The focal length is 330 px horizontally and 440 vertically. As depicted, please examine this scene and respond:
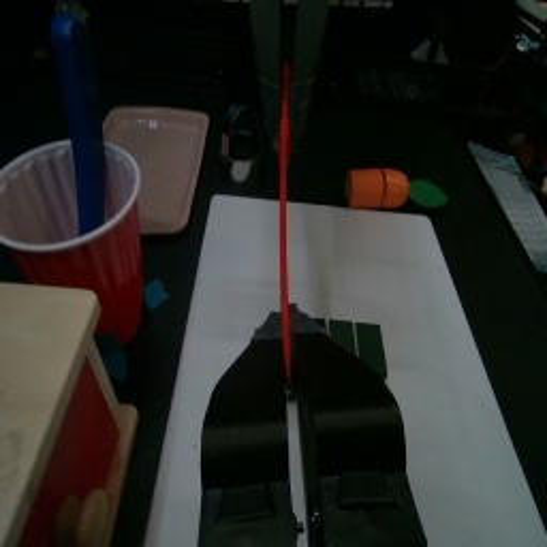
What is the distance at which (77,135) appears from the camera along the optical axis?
0.740ft

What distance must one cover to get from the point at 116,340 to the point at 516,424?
0.33 m

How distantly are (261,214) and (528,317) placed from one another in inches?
11.73

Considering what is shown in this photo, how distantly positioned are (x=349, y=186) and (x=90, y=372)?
1.080 feet

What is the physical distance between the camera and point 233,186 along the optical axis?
0.43 metres

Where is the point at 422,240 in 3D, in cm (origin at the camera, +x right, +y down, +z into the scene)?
(17.6, -3.1, 39.3)

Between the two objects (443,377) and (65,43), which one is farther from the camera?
(443,377)

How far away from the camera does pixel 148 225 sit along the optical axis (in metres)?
0.37

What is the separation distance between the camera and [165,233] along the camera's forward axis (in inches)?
14.29

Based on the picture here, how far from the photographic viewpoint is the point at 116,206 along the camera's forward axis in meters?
0.27

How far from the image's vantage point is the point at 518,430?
264mm

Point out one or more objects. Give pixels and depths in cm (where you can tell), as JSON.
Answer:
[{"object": "orange toy", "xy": [379, 186], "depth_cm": 41.0}, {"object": "knife", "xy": [285, 214]}, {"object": "roll", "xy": [353, 338]}]

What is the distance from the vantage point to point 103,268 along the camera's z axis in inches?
8.92

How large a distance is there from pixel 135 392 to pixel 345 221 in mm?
271

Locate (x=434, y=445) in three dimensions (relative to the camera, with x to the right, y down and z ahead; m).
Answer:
(0.123, 0.099, 0.251)

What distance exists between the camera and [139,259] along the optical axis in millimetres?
271

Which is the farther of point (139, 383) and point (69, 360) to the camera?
point (139, 383)
